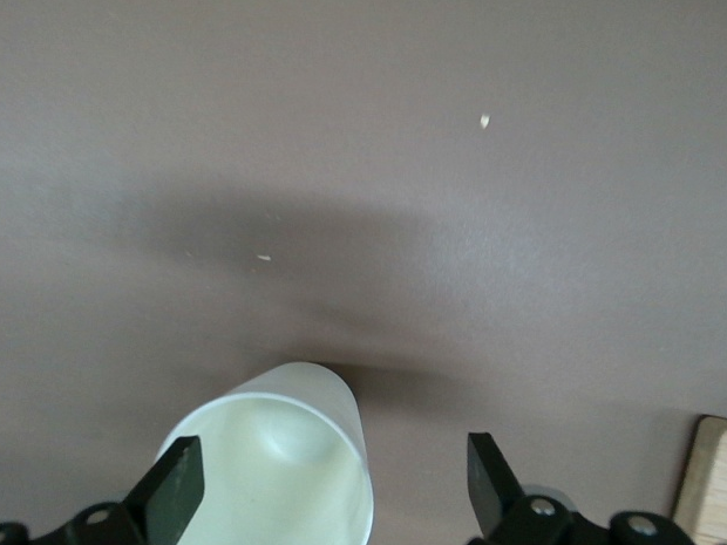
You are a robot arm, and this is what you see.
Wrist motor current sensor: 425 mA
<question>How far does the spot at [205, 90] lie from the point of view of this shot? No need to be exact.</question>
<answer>23 cm</answer>
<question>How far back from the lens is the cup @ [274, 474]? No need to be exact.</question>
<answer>22 cm</answer>
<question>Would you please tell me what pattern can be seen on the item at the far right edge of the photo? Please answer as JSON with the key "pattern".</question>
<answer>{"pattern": "pale wood grain"}</answer>
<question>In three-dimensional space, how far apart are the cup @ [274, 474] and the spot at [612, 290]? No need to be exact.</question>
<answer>19 cm</answer>
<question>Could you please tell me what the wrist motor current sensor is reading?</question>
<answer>The wrist motor current sensor is reading 425 mA.</answer>
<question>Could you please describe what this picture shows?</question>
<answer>A white cup sits between the black fingers of a gripper on a plain greyish surface with a couple of small pale specks, and part of a light wooden item is visible at the right edge.</answer>
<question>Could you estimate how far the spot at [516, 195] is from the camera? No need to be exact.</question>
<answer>22 cm</answer>
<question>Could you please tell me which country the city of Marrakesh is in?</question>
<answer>Morocco</answer>
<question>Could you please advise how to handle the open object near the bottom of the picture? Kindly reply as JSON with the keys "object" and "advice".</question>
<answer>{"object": "white cup", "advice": "Grip it gently by its sides so that the wall isn't squeezed too hard, and keep it steady when lifting it."}</answer>
